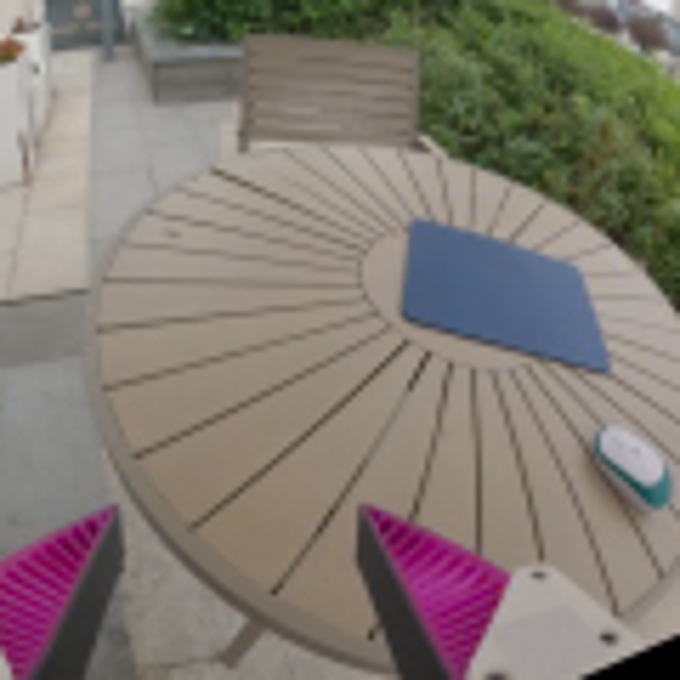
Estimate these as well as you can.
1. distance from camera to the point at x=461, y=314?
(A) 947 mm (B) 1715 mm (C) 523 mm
(C) 523 mm
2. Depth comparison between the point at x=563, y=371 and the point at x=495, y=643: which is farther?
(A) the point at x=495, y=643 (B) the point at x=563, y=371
(B) the point at x=563, y=371
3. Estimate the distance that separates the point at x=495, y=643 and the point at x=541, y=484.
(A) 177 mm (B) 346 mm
(B) 346 mm
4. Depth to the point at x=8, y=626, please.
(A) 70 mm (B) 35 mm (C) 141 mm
(A) 70 mm
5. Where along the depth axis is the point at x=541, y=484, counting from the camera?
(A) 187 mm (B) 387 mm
(B) 387 mm
